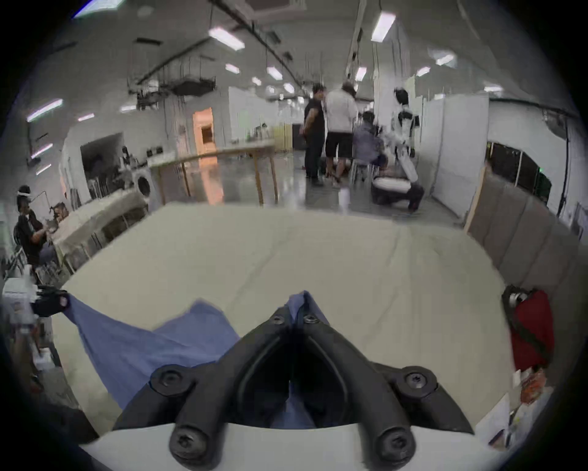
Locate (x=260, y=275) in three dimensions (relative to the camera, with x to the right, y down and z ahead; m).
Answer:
(-0.099, 0.117, 0.495)

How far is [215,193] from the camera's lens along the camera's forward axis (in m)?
3.004

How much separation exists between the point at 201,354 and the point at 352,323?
0.342m

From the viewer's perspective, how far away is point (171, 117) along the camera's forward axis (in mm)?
4905

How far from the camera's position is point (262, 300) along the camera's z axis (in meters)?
0.420

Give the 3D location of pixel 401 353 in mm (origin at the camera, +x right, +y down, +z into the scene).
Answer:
(229, 251, 269)

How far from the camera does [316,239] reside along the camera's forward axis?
65.3cm

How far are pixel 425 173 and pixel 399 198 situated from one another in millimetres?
1500

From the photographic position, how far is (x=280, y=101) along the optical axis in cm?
606.7

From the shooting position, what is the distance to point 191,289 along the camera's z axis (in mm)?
439

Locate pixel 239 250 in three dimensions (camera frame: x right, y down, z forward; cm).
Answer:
(-19.4, 5.4, 59.8)

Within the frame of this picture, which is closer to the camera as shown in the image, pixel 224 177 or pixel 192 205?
pixel 192 205

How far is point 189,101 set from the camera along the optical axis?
5.020 meters

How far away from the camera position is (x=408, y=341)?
0.288m

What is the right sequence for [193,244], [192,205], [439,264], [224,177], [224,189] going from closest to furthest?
[439,264] → [193,244] → [192,205] → [224,189] → [224,177]

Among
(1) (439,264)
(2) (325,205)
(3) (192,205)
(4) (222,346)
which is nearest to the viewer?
(4) (222,346)

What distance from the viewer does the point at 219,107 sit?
517.8 centimetres

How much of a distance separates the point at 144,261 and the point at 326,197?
2.258 m

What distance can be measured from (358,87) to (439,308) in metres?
7.995

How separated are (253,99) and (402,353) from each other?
29.048 ft

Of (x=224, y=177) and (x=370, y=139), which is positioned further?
(x=224, y=177)

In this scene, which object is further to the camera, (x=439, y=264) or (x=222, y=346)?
(x=439, y=264)

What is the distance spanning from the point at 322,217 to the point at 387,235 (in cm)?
30.9
